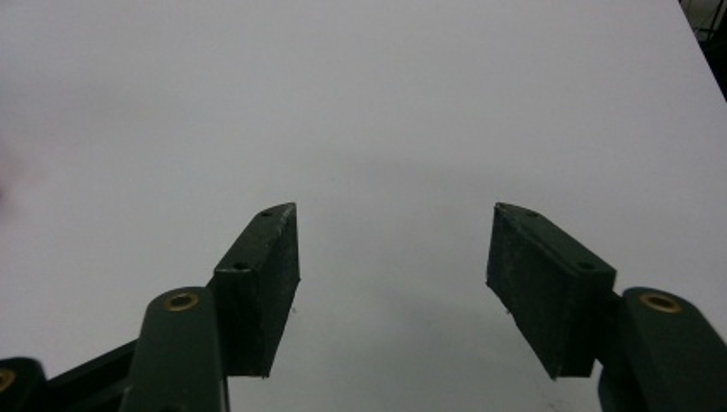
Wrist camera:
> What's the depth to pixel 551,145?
about 7.0 inches
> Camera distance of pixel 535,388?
about 4.5 inches
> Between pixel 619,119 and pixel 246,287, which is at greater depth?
pixel 619,119
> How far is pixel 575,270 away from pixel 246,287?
about 2.4 inches
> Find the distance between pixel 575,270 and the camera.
about 2.7 inches
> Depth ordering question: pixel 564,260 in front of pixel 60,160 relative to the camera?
yes
